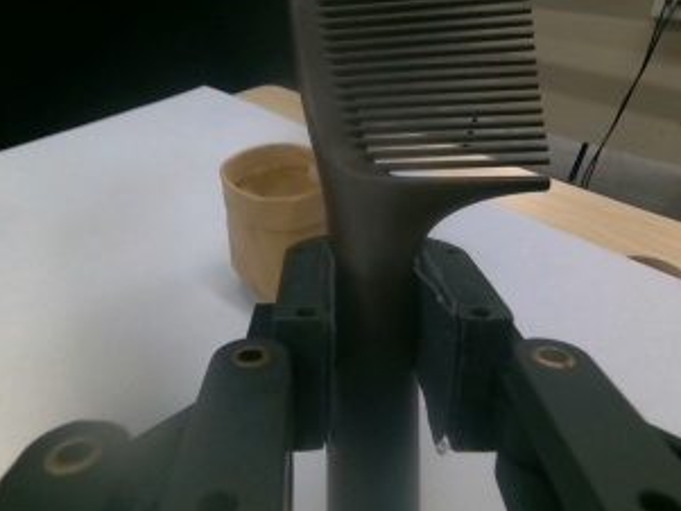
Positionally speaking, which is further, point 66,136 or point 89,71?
point 89,71

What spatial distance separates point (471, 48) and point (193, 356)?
23.3 cm

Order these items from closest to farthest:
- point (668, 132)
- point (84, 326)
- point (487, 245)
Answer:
point (84, 326) → point (487, 245) → point (668, 132)

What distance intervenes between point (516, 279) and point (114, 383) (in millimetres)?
243

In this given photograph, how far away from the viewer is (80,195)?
0.429 m

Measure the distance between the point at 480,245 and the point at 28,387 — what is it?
0.943 ft

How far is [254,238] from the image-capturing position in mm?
273

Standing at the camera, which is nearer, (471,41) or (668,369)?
(471,41)

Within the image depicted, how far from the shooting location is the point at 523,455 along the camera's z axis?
0.219ft

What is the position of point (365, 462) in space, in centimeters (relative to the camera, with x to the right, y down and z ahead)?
(0.5, 3.8, 9.1)

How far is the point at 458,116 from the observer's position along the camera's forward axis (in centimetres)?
8.5

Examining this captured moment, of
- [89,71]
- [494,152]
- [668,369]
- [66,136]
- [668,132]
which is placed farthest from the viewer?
[668,132]

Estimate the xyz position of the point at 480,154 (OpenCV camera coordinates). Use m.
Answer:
(0.024, -0.017, 0.085)

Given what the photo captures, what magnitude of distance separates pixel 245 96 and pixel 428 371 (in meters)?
0.651

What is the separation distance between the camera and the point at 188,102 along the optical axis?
0.602 meters

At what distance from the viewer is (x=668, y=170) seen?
1.711 metres

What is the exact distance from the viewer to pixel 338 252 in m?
0.090

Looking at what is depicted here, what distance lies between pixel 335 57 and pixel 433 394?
62mm

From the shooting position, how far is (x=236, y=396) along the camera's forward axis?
0.062m

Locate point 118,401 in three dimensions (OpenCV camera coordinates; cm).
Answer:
(-11.4, 7.5, 25.1)

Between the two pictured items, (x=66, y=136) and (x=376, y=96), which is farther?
(x=66, y=136)

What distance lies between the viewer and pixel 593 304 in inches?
11.44

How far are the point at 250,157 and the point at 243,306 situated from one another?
0.092 m
